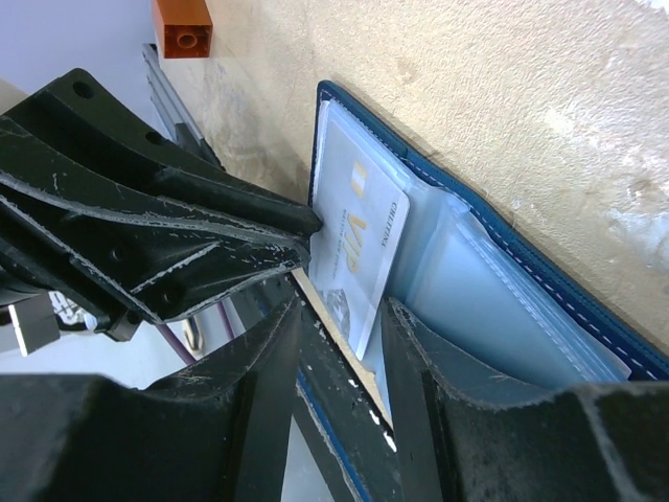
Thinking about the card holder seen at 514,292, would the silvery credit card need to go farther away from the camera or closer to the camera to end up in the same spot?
closer
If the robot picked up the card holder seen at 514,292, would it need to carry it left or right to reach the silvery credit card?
left
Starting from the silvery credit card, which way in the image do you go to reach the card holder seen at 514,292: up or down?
down
